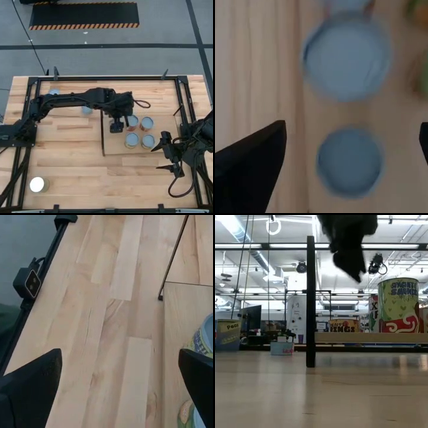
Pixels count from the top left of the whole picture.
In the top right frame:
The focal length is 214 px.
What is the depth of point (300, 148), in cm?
26.9
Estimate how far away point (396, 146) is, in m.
0.22
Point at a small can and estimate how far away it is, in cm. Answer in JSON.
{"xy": [351, 160], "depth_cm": 19.6}
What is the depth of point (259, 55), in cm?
28.3
